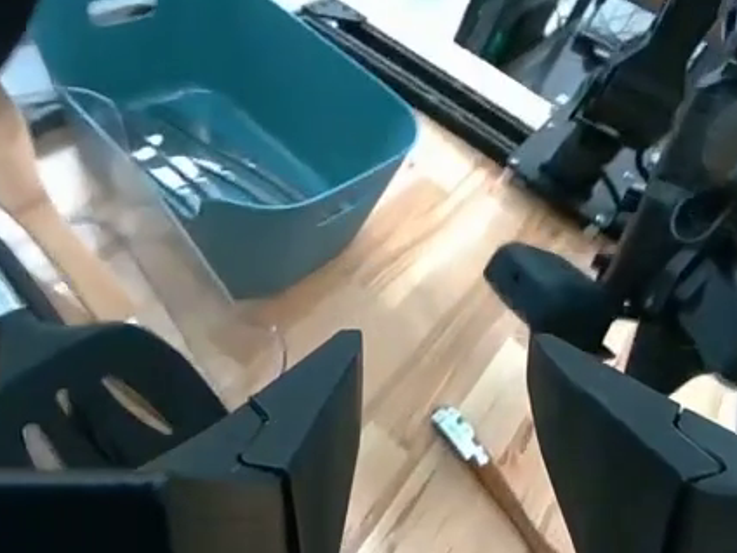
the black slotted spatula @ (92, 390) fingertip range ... 24.4 centimetres
